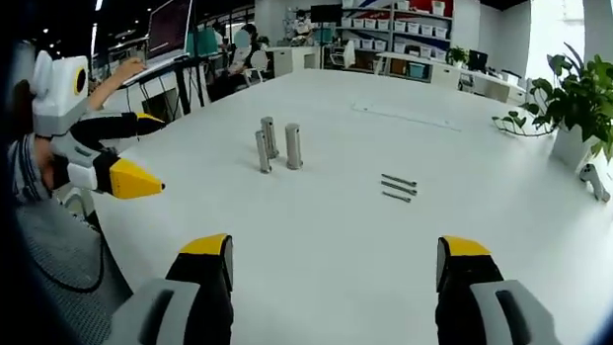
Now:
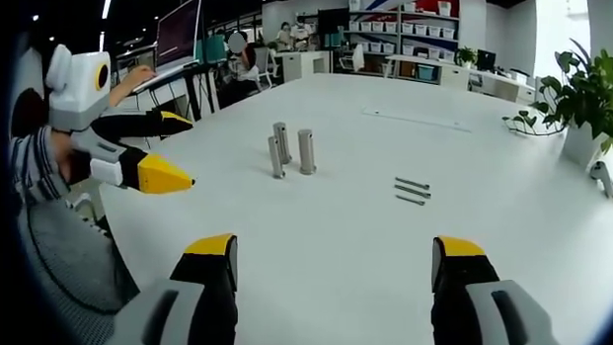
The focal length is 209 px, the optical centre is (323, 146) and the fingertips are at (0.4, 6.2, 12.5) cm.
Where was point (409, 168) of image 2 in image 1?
[396, 165]
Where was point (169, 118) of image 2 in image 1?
[143, 118]
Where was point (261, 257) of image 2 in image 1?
[250, 254]
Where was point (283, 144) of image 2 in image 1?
[270, 139]
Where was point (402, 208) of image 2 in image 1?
[389, 205]
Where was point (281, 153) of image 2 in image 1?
[268, 148]
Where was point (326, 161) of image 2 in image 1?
[313, 156]
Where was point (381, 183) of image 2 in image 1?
[368, 179]
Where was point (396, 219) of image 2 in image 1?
[382, 216]
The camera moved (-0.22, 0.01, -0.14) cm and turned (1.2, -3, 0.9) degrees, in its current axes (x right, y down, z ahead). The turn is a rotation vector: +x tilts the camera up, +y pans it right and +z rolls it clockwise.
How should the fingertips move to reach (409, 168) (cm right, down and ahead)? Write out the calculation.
In image 1: (396, 165)
Lens distortion: small
Without the rotation = (396, 165) rotated by (-1.2, 3, -0.9) degrees = (409, 169)
Shift in y = 169 − 168 = 1 px, too small to triangulate
Estimated depth ≈ 30.7 cm
Right of the camera ≈ 13.4 cm
Down from the camera ≈ 3.4 cm
From the fingertips = (right, down, depth) − fingertips = (13.4, 3.4, 30.7) − (0.4, 6.2, 12.5) = (13.0, -2.8, 18.2) cm
Would the fingertips close on that exact spot? no
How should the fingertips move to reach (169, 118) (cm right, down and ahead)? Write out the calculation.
In image 1: (143, 118)
Lens distortion: too large to triangulate
Estimated depth ≈ 19.8 cm
Right of the camera ≈ -18.3 cm
Down from the camera ≈ -3.4 cm
From the fingertips = (right, down, depth) − fingertips = (-18.3, -3.4, 19.8) − (0.4, 6.2, 12.5) = (-18.7, -9.6, 7.3) cm
Would the fingertips close on that exact spot? no
